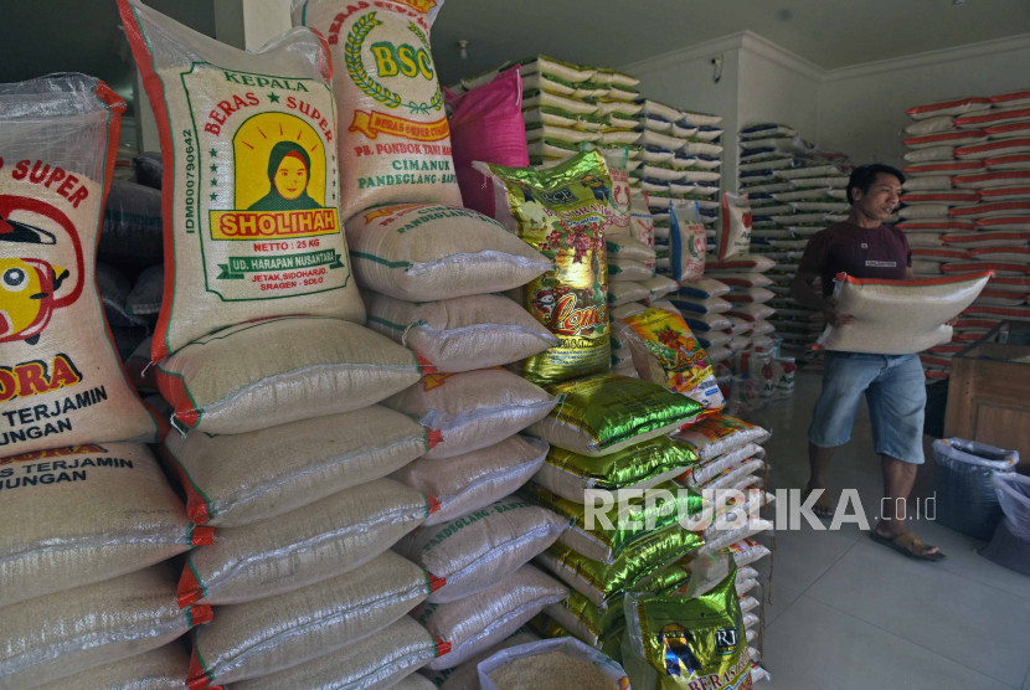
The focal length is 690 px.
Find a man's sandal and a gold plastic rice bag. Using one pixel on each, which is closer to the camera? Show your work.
Man's sandal: pixel (909, 546), depth ≈ 257.9 cm
Gold plastic rice bag: pixel (576, 256), depth ≈ 185.4 cm
Compare the depths: 185.4 < 257.9
Answer: gold plastic rice bag
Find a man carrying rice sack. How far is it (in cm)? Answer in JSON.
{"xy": [865, 369], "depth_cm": 269.8}
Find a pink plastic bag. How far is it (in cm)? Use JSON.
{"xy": [487, 135], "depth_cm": 212.1}
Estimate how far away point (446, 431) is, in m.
1.55
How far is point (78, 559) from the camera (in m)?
1.18
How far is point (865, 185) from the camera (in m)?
2.80
